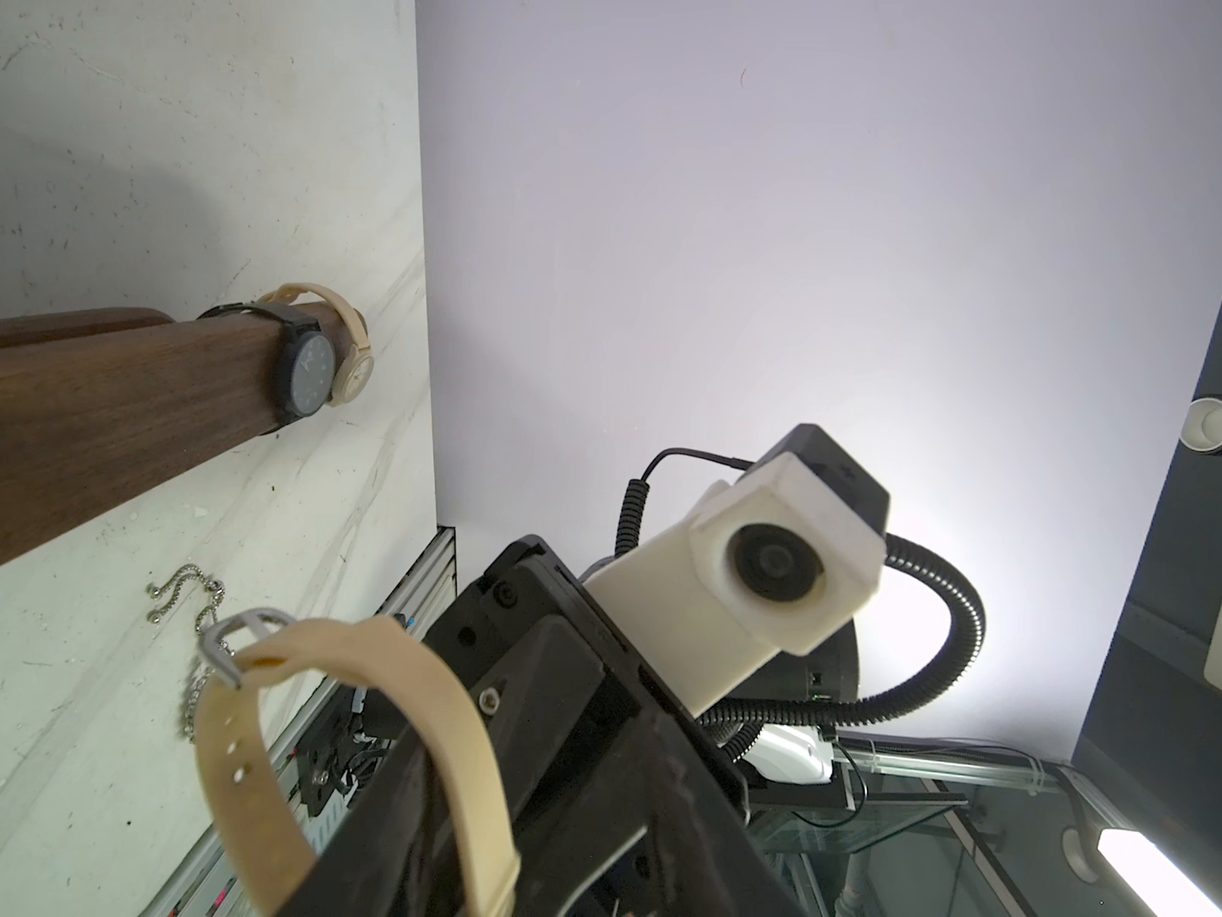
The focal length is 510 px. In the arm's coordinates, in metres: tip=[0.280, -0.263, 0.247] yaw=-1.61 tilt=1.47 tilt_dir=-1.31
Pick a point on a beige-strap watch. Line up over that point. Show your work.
Beige-strap watch: at (229, 785)
Spot straight below the gripper: (229, 719)
Error right in the image ≈ -0.002 m
Error up in the image ≈ -0.012 m
Image right, in the arm's axes = (cos(yaw), sin(yaw)) = (cos(-1.61), sin(-1.61)) = (-0.039, -0.999)
Image up, in the arm's axes = (-sin(yaw), cos(yaw)) = (0.999, -0.039)
Move = error right * image right + error up * image up = -0.002 * (-0.039, -0.999) + (-0.012) * (0.999, -0.039) = (-0.012, 0.002) m
Target = tip + move = (0.280, -0.263) + (-0.012, 0.002) = (0.268, -0.261) m
Distance to move = sqrt((-0.012)^2 + 0.002^2) = 0.012 m
Already lined up (within 0.02 m)? 0.012 < 0.02, so yes
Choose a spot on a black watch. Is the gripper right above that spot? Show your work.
Black watch: at (303, 373)
Spot straight below the gripper: (229, 719)
Error right in the image ≈ 0.150 m
Error up in the image ≈ 0.060 m
Image right, in the arm's axes = (cos(yaw), sin(yaw)) = (cos(-1.61), sin(-1.61)) = (-0.039, -0.999)
Image up, in the arm's axes = (-sin(yaw), cos(yaw)) = (0.999, -0.039)
Move = error right * image right + error up * image up = 0.150 * (-0.039, -0.999) + 0.060 * (0.999, -0.039) = (0.054, -0.152) m
Target = tip + move = (0.280, -0.263) + (0.054, -0.152) = (0.334, -0.415) m
Distance to move = sqrt(0.054^2 + (-0.152)^2) = 0.161 m
Lined up (within 0.02 m)? 0.161 >= 0.02, so no
